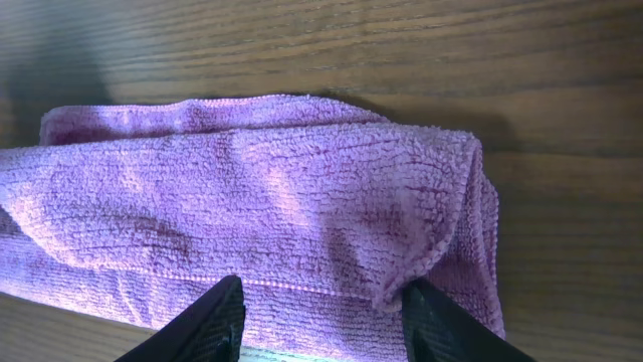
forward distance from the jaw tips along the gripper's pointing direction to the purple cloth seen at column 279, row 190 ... 4.9 cm
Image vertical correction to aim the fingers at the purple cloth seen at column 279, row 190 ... Up
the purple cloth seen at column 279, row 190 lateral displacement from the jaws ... Left: 1.6 cm
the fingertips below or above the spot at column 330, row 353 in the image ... Above
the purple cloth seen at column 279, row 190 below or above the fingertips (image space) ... Above
